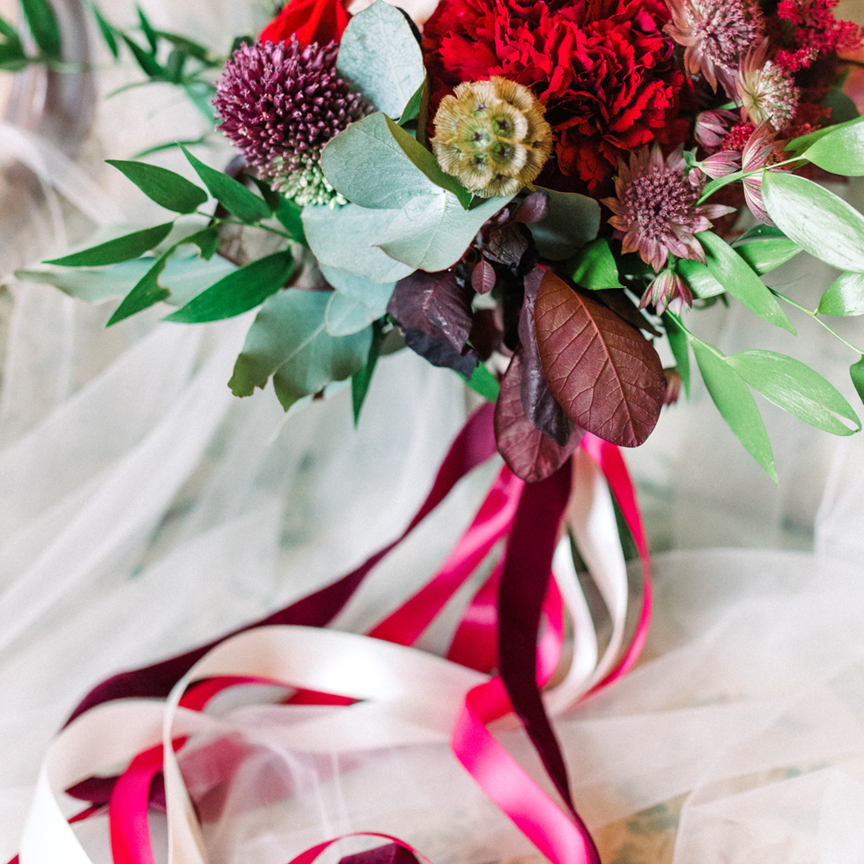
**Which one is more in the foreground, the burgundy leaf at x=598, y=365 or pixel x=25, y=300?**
The burgundy leaf at x=598, y=365.

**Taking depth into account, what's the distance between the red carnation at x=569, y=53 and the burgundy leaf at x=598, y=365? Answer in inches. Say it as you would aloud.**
Four inches.

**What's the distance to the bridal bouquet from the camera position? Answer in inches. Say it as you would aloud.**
Fourteen inches.

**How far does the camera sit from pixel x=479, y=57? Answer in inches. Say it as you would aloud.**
Fourteen inches.

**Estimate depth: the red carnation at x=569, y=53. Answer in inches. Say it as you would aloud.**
Thirteen inches.

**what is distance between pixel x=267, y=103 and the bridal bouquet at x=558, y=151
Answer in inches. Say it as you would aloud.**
Four inches.

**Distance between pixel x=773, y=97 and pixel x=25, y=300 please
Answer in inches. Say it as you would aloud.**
Fourteen inches.

